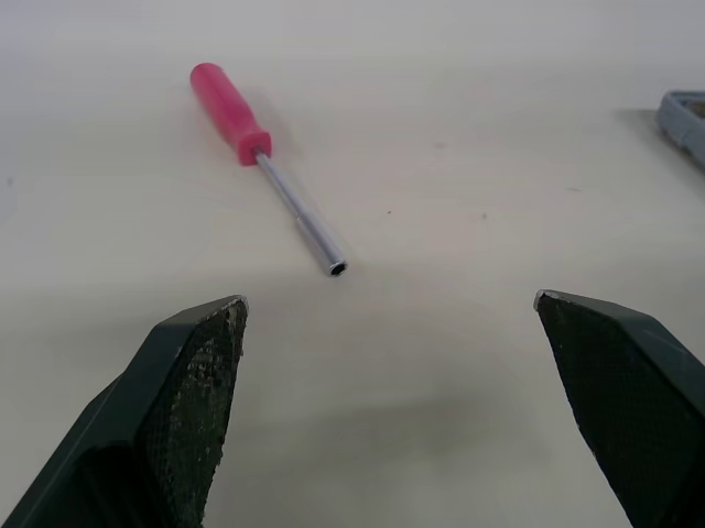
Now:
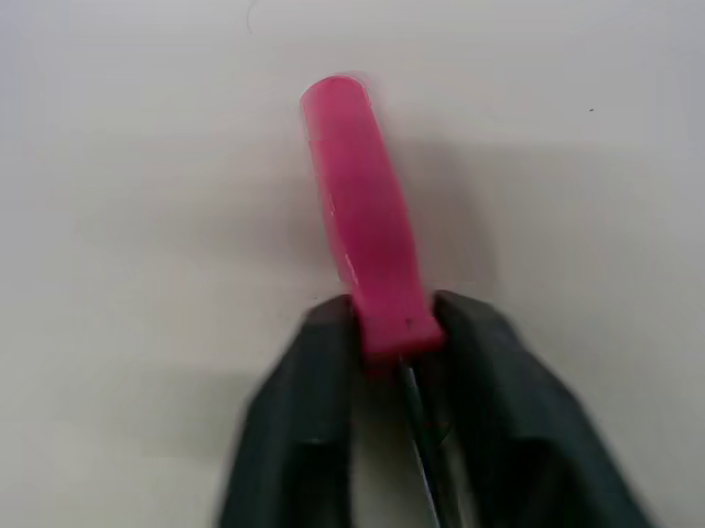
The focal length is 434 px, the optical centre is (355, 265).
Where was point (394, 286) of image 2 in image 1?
[230, 109]
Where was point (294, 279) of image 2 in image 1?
[183, 129]
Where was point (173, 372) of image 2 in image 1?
[128, 164]
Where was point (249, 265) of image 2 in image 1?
[157, 127]
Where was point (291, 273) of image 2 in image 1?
[180, 127]
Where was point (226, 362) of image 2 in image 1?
[156, 157]
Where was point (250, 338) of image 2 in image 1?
[166, 148]
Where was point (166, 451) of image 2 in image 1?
[136, 181]
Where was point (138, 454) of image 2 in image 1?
[121, 186]
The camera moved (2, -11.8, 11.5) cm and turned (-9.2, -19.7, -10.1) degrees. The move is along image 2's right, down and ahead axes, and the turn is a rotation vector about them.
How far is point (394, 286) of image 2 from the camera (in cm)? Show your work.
Same point in image 1: (230, 109)
Lens distortion: small
Without the rotation = (230, 109) rotated by (9.2, 19.7, 10.1) degrees = (415, 23)
Parallax in y = 23 - 286 = -263 px
Pixels from centre = 23 - 265 = -242 px
Depth = (focal length * move down - pixels from centre * move ahead) / parallax = (434 * (-11.8) - (-242) * 11.5) / (-263) = (-5121.2 - (-2783)) / (-263) = -2338.2 / (-263) = 8.9 cm
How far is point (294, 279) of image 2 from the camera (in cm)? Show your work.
Same point in image 1: (183, 129)
Lens distortion: small
Without the rotation = (183, 129) rotated by (9.2, 19.7, 10.1) degrees = (366, 43)
Parallax in y = 43 - 279 = -236 px
Pixels from centre = 43 - 265 = -222 px
Depth = (focal length * move down - pixels from centre * move ahead) / parallax = (434 * (-11.8) - (-222) * 11.5) / (-236) = (-5121.2 - (-2553)) / (-236) = -2568.2 / (-236) = 10.9 cm
